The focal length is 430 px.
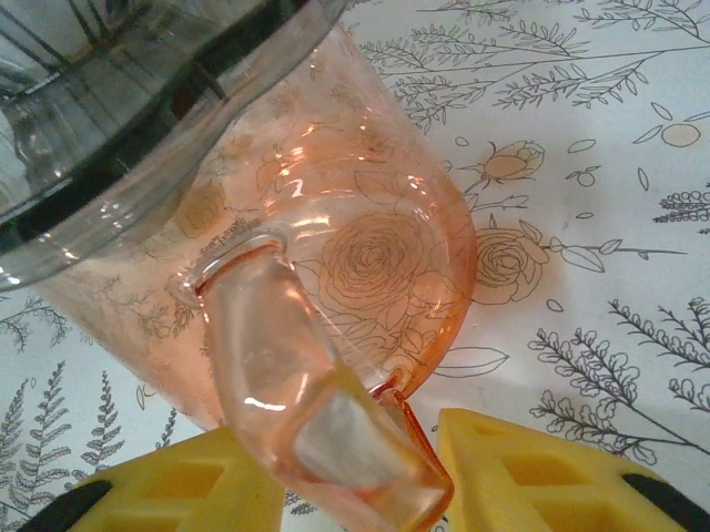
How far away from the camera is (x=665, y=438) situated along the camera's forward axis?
0.09 metres

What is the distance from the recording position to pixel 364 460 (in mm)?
65

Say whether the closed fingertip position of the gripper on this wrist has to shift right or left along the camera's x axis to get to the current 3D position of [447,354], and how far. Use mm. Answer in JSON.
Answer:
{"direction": "right", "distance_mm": 23}

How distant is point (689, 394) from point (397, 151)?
117mm

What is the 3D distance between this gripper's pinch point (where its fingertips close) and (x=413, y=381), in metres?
0.03

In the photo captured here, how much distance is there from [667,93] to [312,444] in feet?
0.49

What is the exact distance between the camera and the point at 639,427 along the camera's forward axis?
9.2cm

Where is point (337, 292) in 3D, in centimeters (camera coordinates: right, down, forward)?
(-0.7, 0.9, 14.2)

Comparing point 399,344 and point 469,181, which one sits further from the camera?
point 469,181

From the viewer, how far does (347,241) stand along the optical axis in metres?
0.15

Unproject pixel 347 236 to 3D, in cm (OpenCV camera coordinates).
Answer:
(-0.4, -1.0, 15.2)

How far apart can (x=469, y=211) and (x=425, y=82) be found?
7.5 cm

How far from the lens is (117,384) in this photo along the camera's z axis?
0.526 feet

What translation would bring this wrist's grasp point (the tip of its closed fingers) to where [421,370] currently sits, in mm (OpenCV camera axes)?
(16, -7, 26)

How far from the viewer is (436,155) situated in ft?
0.52

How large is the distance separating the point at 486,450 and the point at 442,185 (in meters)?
0.10

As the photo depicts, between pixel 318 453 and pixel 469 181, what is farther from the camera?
pixel 469 181

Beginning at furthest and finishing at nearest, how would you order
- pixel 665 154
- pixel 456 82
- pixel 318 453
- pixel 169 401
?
pixel 456 82, pixel 169 401, pixel 665 154, pixel 318 453

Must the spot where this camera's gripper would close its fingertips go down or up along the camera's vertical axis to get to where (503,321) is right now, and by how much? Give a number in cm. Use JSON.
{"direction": "up", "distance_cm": 2.0}

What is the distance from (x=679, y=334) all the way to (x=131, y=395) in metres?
0.17

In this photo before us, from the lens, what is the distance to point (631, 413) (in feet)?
0.31

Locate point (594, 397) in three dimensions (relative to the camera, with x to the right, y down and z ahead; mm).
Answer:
(54, 30, 99)

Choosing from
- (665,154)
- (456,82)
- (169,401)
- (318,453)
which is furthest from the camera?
(456,82)

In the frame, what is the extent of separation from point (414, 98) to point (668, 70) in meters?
0.09

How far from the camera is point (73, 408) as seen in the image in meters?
0.16

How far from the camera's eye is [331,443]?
0.06 metres

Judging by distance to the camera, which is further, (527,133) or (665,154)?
(527,133)
